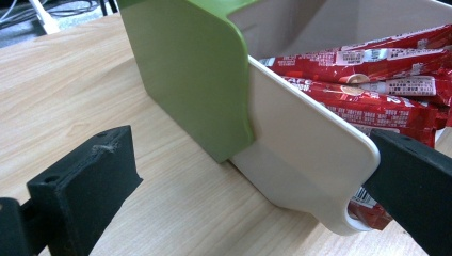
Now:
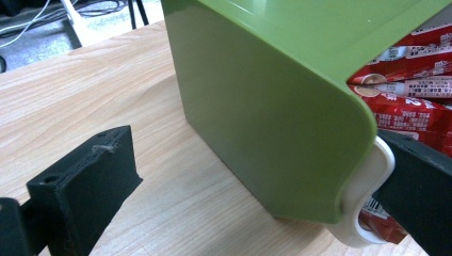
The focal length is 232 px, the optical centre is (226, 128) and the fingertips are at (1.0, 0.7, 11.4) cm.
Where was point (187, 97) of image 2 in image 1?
[146, 75]
